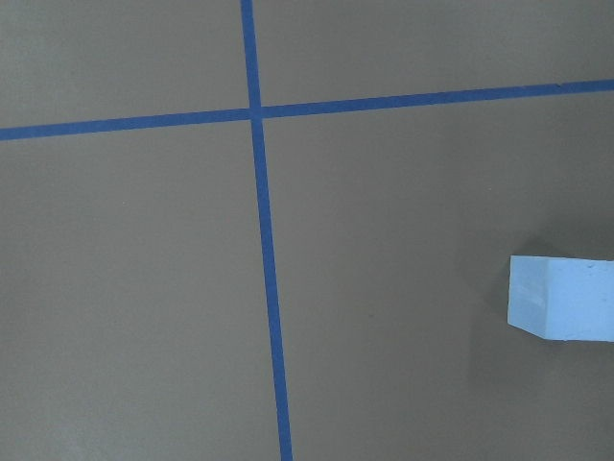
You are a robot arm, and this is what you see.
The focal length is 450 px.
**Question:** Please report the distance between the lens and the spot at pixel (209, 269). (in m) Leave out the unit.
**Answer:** 0.384

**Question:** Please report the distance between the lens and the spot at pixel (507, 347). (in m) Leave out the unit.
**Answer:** 0.392

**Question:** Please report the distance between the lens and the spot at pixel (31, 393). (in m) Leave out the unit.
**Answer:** 0.380

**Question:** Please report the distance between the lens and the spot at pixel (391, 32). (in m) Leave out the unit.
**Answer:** 0.387

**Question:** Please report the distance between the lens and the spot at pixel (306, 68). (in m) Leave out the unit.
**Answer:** 0.385

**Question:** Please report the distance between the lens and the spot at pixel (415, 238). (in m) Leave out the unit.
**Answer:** 0.389

